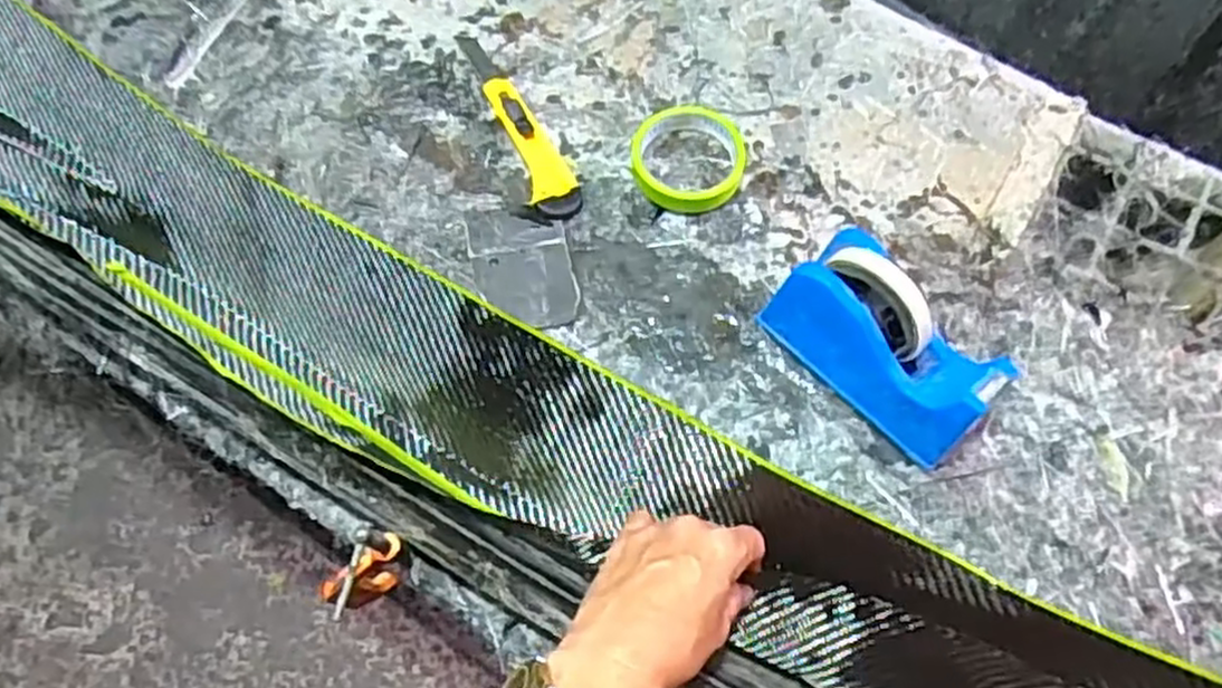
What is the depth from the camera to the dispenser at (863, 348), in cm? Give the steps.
Edge pixels: (796, 266), (975, 425)
True size across the line of sight ≈ 16.2 cm
Apparent size = √((975 − 796)² + (425 − 266)²) = 239 px
Focal length ≈ 850 px
Depth = focal length × true size / apparent size = 850 × 16.2 / 239 = 57.6 cm
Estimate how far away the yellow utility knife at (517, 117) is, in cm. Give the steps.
Edge pixels: (474, 39), (551, 220)
True size across the line of sight ≈ 16.3 cm
Apparent size = √((551 − 474)² + (220 − 39)²) = 197 px
Depth = focal length × true size / apparent size = 850 × 16.3 / 197 = 70.3 cm
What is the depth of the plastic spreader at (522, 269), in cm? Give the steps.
Edge pixels: (528, 219), (528, 324)
True size across the line of sight ≈ 8.1 cm
Apparent size = 324 − 219 = 105 px
Depth = focal length × true size / apparent size = 850 × 8.1 / 105 = 65.6 cm
